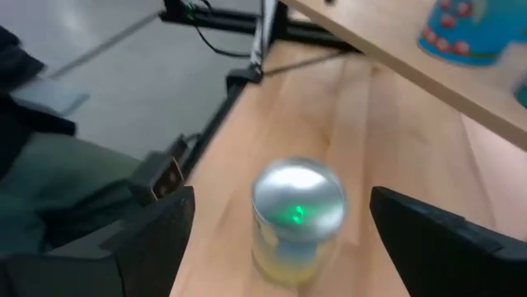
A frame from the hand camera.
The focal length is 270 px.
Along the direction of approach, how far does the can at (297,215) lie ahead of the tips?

That'd be 0.054 m.

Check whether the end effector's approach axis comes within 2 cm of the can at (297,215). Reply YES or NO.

NO.

